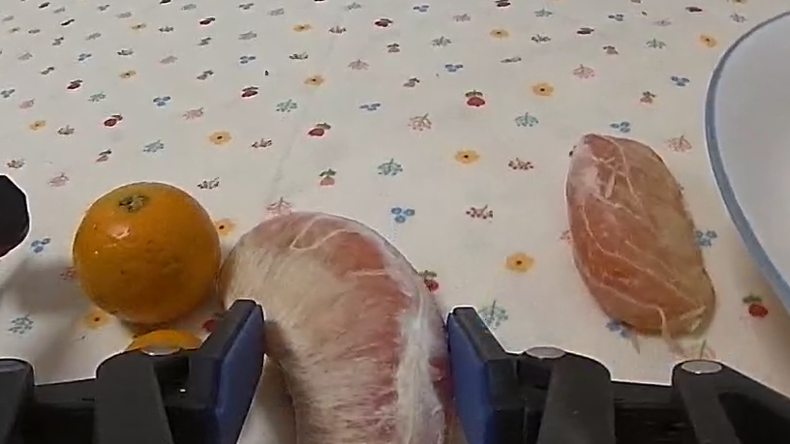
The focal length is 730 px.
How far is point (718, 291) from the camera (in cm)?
16.9
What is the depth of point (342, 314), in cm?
13.2
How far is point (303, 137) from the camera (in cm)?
24.8
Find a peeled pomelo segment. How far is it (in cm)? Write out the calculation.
Pixel: (356, 335)
Endpoints: (285, 384), (442, 319)
Size in pixels = √((442 - 285)² + (384 - 319)²) = 170 px
True size ≈ 3.2 cm
Distance = focal length × true size / size in pixels = 730 × 3.2 / 170 = 13.7 cm
